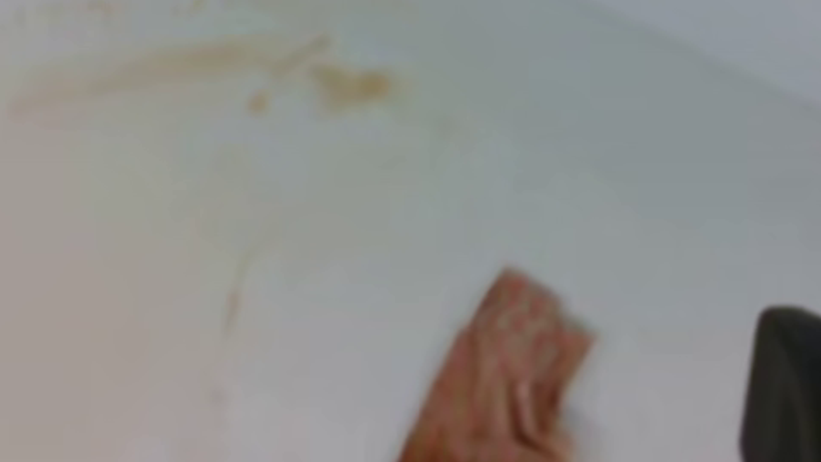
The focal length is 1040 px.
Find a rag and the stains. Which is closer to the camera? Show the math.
Rag: pixel (496, 399), depth: about 46.3 cm
Stains: pixel (216, 71), depth: about 57.2 cm
Compare the depths: 46.3 < 57.2
Closer: rag
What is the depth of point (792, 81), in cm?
59.6
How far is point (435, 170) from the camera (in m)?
0.555
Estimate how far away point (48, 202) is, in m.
0.513
